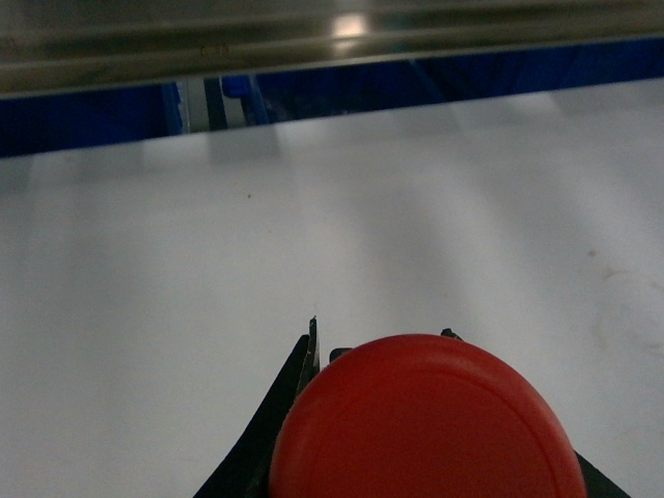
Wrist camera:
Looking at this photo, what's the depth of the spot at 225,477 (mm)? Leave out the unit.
62
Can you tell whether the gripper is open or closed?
No, the round red object hides too much of the gripper to tell whether it is open or closed.
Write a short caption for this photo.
A round red object sits in front of dark gripper parts above a pale, slightly marked surface.
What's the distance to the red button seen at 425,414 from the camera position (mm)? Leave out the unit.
57
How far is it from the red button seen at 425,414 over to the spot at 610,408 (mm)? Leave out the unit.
258
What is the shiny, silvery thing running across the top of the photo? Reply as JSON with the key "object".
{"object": "metal bar"}
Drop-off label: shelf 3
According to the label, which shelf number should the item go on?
The item should go on shelf 3.
